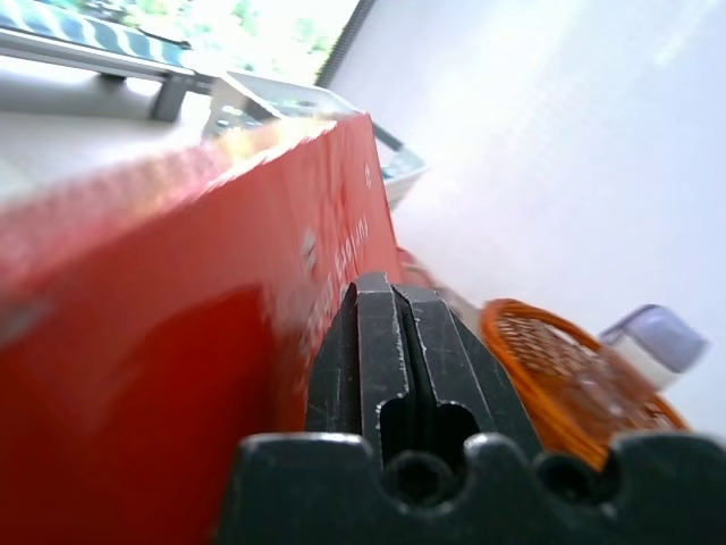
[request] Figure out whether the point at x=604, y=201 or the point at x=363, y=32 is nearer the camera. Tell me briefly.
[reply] The point at x=604, y=201.
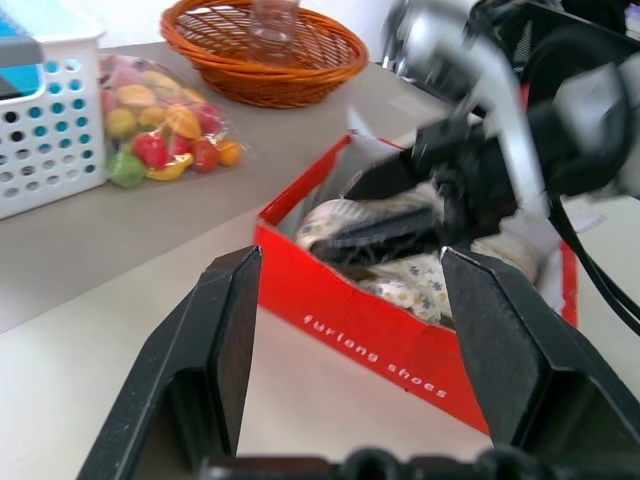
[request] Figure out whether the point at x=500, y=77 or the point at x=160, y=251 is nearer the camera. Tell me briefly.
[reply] The point at x=500, y=77.
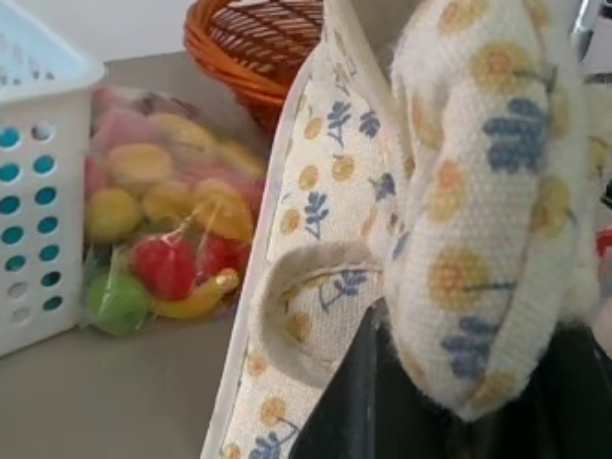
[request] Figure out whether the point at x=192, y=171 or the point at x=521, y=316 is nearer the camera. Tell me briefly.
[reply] The point at x=521, y=316.
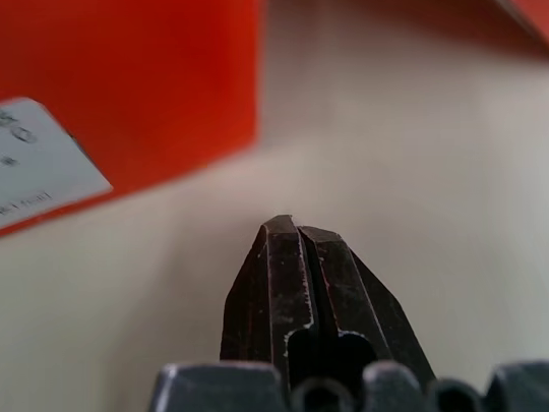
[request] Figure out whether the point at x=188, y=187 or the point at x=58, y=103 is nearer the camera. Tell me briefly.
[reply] The point at x=58, y=103.
